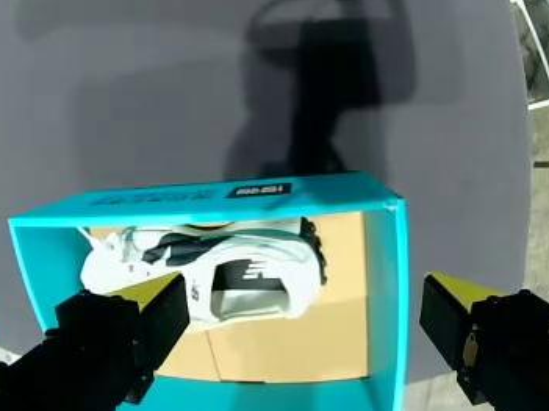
farther from camera: pixel column 97, row 146 or the white sneaker @ column 208, row 274? pixel column 97, row 146
farther from camera: pixel column 58, row 189 or pixel column 460, row 24? pixel column 58, row 189
farther from camera: pixel column 290, row 230 or pixel column 230, row 380? pixel column 230, row 380
how far pixel column 290, row 230 from the white sneaker @ column 208, row 274 4 inches
What's the camera's distance to pixel column 415, row 86? 13 inches
